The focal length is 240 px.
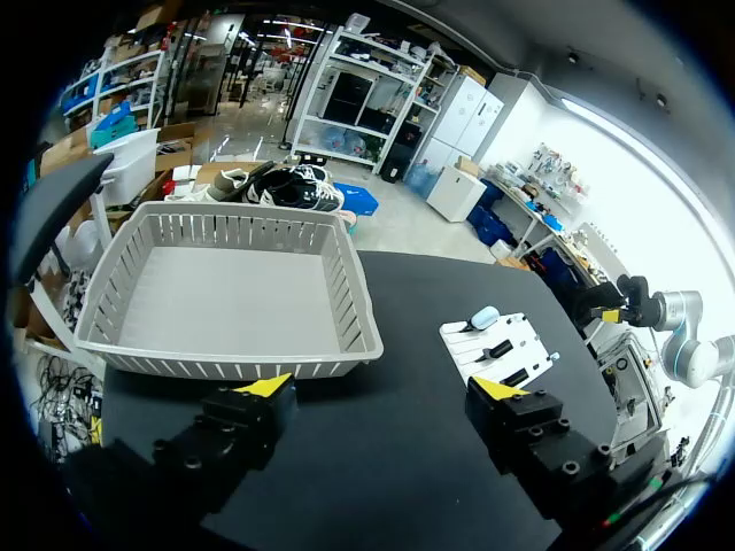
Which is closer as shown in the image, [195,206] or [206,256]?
[195,206]

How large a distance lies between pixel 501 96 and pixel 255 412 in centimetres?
435.1

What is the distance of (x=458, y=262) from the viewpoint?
58.8 cm

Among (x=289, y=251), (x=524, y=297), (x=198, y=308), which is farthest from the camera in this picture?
(x=524, y=297)

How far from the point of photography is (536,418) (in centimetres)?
6.1

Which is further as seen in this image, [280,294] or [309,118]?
[309,118]

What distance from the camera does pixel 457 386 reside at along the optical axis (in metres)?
0.33

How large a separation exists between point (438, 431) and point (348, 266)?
244 millimetres

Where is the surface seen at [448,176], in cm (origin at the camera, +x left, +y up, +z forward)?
(-77.4, 136.8, 264.2)

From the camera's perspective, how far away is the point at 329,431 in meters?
0.22

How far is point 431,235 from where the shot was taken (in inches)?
95.26

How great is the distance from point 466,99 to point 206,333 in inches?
142.01

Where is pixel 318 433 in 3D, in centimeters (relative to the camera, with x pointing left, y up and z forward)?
(7.0, -15.3, 21.7)

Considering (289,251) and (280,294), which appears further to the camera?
(289,251)

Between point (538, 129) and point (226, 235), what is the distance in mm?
4388

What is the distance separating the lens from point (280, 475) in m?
0.17

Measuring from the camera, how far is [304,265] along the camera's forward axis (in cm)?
37.4

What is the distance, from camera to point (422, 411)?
282 millimetres

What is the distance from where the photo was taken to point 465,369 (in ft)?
1.15

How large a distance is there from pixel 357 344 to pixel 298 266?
6.99 inches

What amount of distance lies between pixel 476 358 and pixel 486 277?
11.69 inches

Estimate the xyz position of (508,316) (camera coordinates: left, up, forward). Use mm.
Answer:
(-283, -62, 503)

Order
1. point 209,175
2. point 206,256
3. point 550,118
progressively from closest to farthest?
point 206,256, point 209,175, point 550,118
